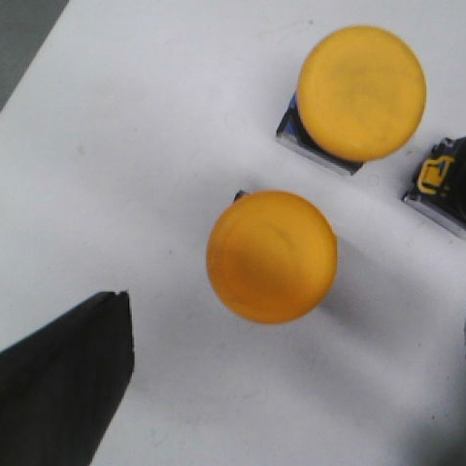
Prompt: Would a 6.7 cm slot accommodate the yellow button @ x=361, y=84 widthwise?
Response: Yes.

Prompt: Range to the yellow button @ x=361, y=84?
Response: 138 mm.

